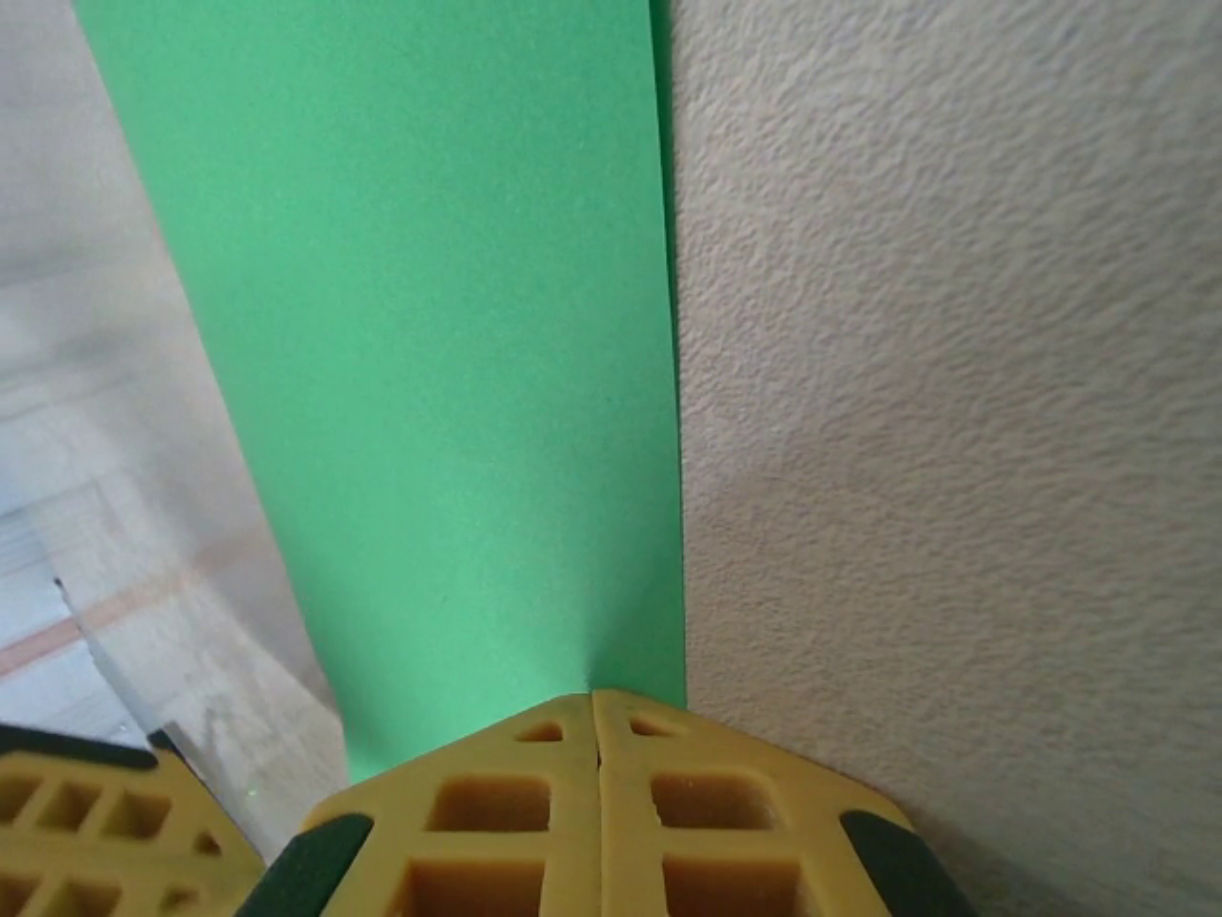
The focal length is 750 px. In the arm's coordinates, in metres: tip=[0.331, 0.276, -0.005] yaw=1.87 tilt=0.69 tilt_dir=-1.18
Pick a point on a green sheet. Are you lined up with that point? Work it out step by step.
Green sheet: at (405, 191)
Spot straight below the gripper: (611, 725)
Offset right in the image ≈ -0.022 m
Offset up in the image ≈ 0.061 m
Image right, in the arm's axes = (cos(yaw), sin(yaw)) = (cos(1.87), sin(1.87)) = (-0.295, 0.956)
Image up, in the arm's axes = (-sin(yaw), cos(yaw)) = (-0.956, -0.295)
Move = offset right × image right + offset up × image up = -0.022 × (-0.295, 0.956) + 0.061 × (-0.956, -0.295) = (-0.052, -0.039) m
New position = tip + move = (0.331, 0.276) + (-0.052, -0.039) = (0.279, 0.237) m
Distance to move = √((-0.052)² + (-0.039)²) = 0.065 m
Lined up (within 0.02 m)? 0.065 ≥ 0.02, so no
